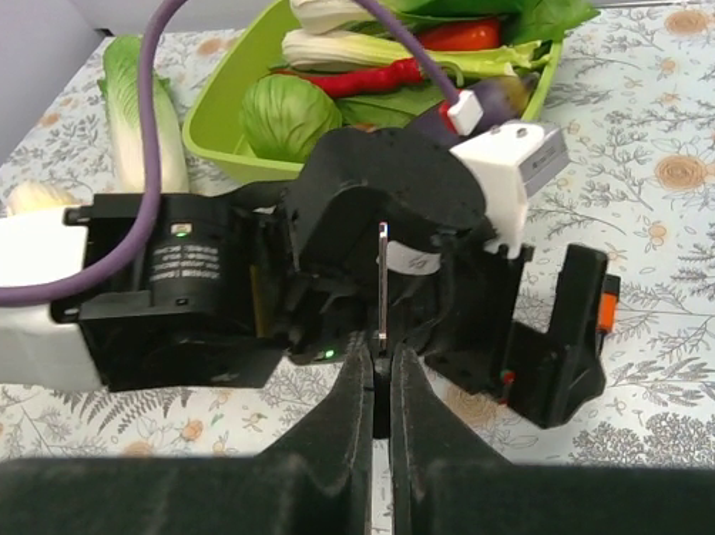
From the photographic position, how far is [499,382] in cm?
30.5

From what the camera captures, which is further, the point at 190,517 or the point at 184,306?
the point at 184,306

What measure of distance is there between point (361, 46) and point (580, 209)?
0.275m

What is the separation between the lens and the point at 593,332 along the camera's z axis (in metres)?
0.302

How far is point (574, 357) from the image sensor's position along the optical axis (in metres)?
0.286

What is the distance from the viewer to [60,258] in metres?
0.216

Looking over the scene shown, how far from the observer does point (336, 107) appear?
1.861 feet

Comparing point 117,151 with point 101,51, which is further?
point 101,51

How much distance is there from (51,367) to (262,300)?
8.5 cm

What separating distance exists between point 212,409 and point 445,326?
0.273 m

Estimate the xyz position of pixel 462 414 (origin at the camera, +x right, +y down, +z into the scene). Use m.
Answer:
(0.078, 0.109, 0.408)

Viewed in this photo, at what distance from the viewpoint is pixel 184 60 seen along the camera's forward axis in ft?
2.697

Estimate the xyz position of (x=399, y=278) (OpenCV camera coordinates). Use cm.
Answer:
(1.8, 0.5, 23.3)

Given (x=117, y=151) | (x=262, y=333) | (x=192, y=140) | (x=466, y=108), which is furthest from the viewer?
(x=117, y=151)

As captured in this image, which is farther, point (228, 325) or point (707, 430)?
point (707, 430)

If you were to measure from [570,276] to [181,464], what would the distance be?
11.01 inches

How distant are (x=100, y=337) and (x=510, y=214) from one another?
0.200 meters

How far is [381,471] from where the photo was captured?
0.086 m

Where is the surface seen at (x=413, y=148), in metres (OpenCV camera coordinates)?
(0.023, -0.047, 0.224)

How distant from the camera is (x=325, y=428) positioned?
8.9cm

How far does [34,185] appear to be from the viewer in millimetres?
625

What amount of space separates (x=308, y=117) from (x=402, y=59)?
0.102 meters

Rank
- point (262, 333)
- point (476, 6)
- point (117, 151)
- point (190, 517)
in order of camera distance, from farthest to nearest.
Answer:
point (117, 151) > point (476, 6) > point (262, 333) > point (190, 517)
